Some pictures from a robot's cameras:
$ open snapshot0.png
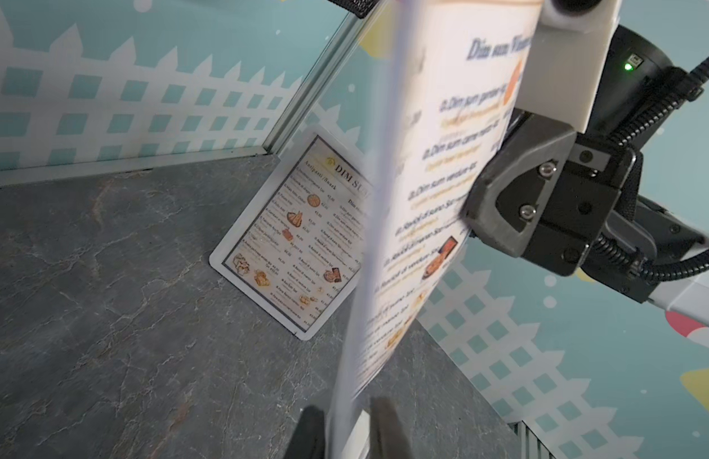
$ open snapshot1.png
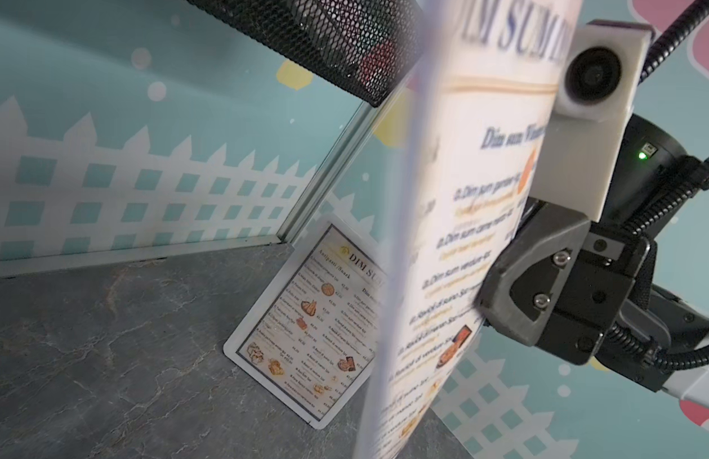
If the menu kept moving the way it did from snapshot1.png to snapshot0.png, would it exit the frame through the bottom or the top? The top.
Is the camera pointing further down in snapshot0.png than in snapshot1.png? Yes.
